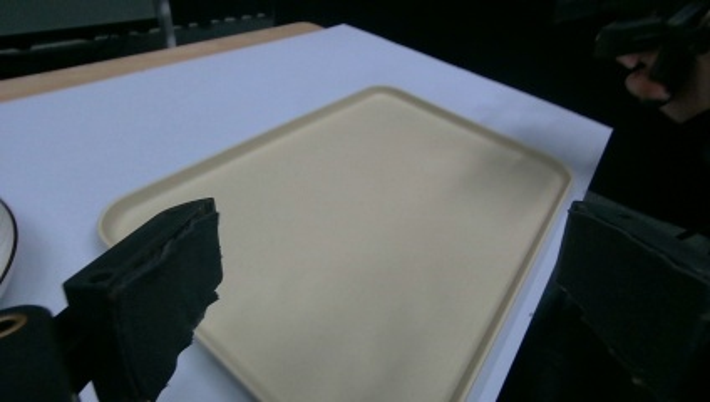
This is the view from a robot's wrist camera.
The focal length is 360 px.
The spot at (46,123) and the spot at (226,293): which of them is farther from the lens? The spot at (46,123).
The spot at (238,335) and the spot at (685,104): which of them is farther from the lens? The spot at (685,104).
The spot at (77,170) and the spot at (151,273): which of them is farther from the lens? The spot at (77,170).
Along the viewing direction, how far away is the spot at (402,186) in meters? 0.343 metres.
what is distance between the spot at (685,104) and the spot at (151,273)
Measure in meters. 0.442 metres.
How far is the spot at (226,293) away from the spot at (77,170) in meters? 0.184 metres.
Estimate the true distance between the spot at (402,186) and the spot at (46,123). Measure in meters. 0.343 metres.
